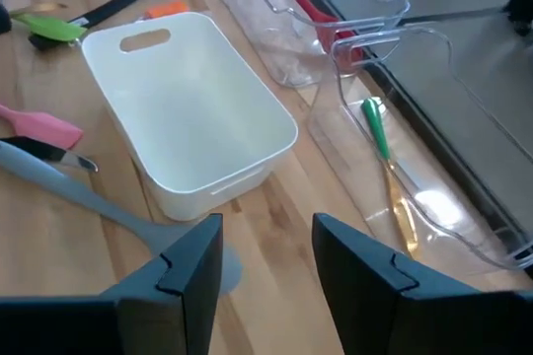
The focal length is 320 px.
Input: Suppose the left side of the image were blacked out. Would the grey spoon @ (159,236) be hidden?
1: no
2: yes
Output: 2
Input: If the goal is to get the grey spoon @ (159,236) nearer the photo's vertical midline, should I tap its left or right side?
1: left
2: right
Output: 1
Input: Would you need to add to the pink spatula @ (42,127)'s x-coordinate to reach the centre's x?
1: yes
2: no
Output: 1
